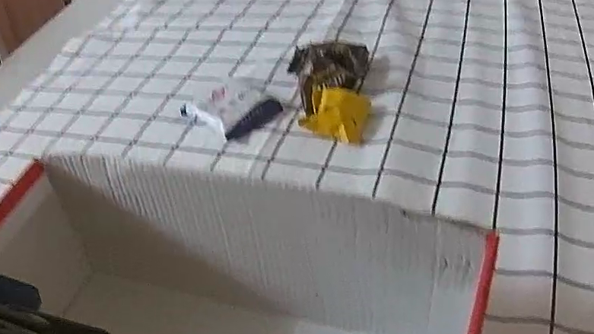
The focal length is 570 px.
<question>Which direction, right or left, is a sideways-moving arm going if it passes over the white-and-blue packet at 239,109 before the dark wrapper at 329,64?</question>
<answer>right</answer>
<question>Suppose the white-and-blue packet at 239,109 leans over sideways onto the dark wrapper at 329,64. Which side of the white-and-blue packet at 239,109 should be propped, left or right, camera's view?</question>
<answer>right</answer>
